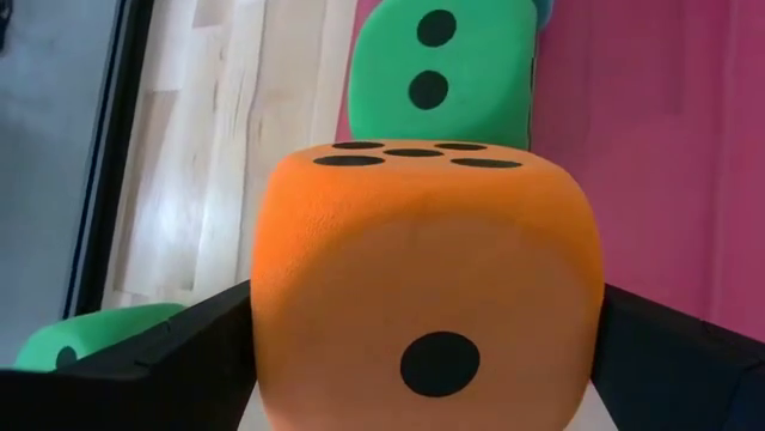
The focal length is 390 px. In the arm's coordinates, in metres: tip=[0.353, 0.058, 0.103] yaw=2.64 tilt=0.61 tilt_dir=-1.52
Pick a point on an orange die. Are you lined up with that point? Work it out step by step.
Orange die: pixel (427, 295)
Going straight down, the gripper lands at: (421, 286)
Error right in the picture ~ 0.009 m
Error up in the picture ~ -0.001 m
Picture right, in the arm's axes = (cos(yaw), sin(yaw)) = (cos(2.64), sin(2.64)) = (-0.877, 0.481)
Picture up, in the arm's axes = (-sin(yaw), cos(yaw)) = (-0.481, -0.877)
Move = error right * picture right + error up * picture up = 0.009 * (-0.877, 0.481) + (-0.001) * (-0.481, -0.877) = (-0.007, 0.005) m
New position = tip + move = (0.353, 0.058) + (-0.007, 0.005) = (0.346, 0.063) m
Distance to move = sqrt((-0.007)**2 + 0.005**2) = 0.009 m
Lined up (within 0.02 m)? 0.009 < 0.02, so yes
